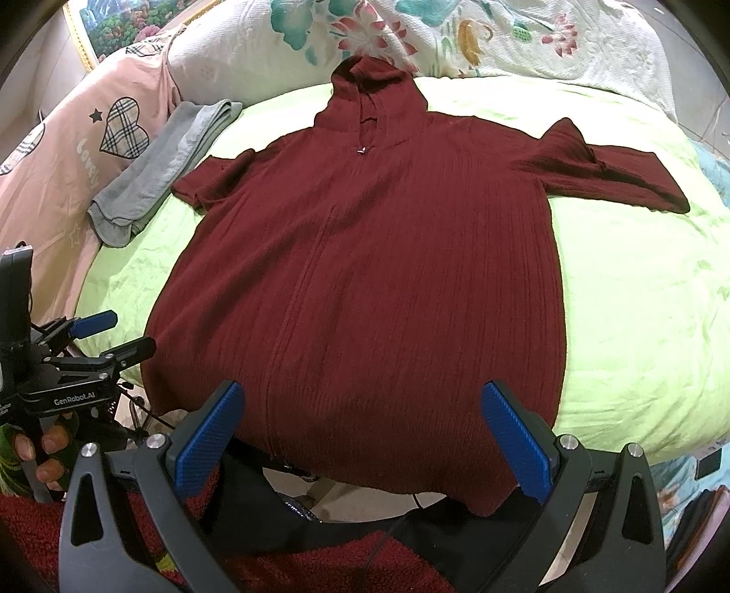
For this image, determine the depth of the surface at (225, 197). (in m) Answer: 0.396 metres.
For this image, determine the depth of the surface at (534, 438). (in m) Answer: 0.067 metres.
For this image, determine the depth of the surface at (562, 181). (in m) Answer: 0.234 metres.
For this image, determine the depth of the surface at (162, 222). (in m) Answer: 0.446 metres.
